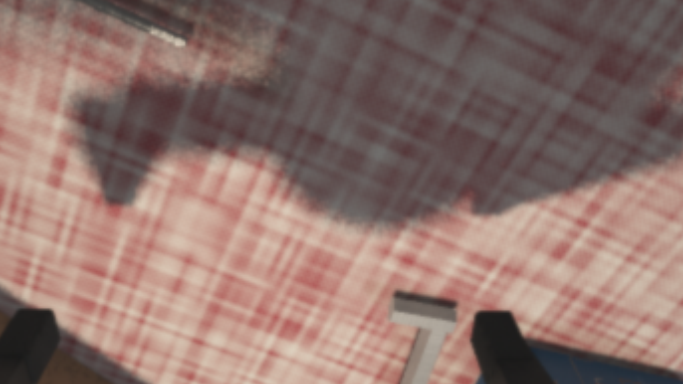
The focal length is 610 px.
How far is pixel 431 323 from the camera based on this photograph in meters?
0.21

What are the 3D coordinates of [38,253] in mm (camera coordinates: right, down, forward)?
(-107, 22, 209)

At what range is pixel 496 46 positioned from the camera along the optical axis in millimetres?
181

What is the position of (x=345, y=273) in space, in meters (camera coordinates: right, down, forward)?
(0.001, 0.029, 0.214)

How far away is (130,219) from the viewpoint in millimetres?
203

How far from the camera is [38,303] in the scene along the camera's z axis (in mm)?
218

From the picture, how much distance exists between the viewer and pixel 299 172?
19.7 cm

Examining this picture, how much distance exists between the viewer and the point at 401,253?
0.21 meters

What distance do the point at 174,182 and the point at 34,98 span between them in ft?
0.16

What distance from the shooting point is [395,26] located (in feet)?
0.58

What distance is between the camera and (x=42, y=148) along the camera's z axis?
191mm
